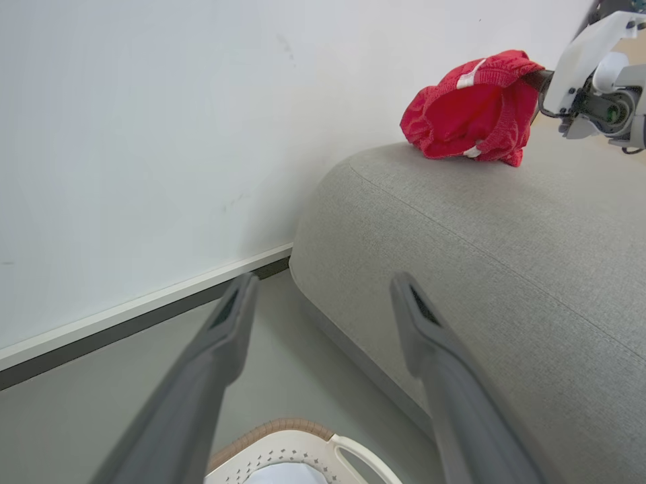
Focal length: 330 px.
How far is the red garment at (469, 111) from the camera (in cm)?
43.0
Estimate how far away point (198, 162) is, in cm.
46.0
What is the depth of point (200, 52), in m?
0.377
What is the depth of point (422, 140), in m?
0.484
